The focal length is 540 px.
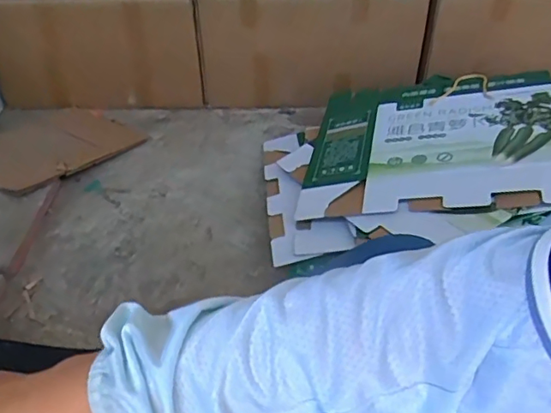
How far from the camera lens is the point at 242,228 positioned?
114.4cm

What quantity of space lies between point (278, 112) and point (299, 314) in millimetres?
1252

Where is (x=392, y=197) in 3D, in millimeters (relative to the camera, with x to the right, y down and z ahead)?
(208, -16, 959)

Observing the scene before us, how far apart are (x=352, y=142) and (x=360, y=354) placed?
2.943ft

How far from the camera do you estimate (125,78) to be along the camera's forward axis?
146.7cm

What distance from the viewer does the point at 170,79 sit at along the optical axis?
149.3 centimetres

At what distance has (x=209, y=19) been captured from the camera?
137.5 centimetres

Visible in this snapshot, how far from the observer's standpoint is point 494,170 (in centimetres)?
94.1

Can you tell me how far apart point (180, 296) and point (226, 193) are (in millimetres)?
320

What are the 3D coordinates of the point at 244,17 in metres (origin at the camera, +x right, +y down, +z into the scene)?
(-0.079, -0.483, 1.374)

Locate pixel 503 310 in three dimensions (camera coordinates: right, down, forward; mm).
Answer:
(99, 45, 238)

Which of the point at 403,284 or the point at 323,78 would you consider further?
the point at 323,78

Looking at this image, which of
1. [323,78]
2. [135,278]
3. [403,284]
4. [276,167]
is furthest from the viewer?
[323,78]

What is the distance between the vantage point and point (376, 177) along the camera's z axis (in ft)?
3.33

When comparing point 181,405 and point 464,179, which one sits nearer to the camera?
point 181,405

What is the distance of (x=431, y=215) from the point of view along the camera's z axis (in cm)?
90.9

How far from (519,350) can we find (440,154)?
0.81 metres

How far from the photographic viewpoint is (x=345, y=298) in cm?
27.1

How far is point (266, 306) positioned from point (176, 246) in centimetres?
83.2

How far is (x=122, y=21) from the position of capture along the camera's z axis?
1335 mm

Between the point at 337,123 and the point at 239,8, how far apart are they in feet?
1.33

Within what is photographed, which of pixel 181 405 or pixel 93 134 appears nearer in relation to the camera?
pixel 181 405

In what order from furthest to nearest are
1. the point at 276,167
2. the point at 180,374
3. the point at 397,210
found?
the point at 276,167 > the point at 397,210 > the point at 180,374
